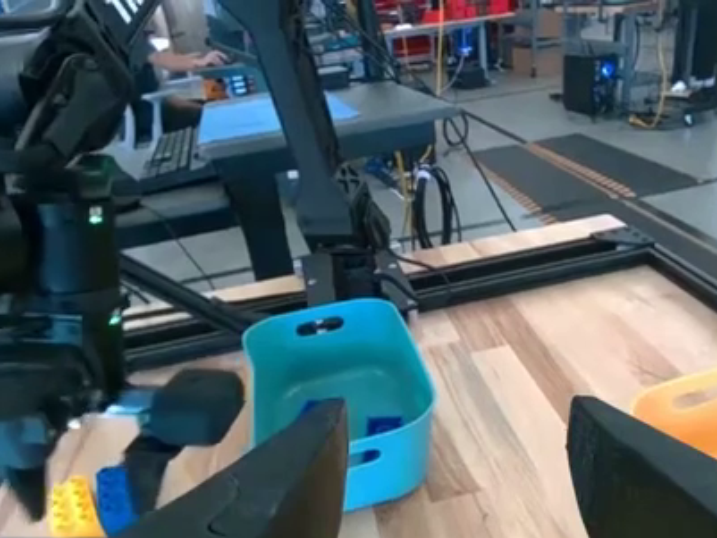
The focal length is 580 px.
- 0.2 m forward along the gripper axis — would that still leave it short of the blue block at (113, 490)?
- Yes.
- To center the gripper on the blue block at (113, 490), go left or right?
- Left.
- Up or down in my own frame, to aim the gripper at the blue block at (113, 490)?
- Down.
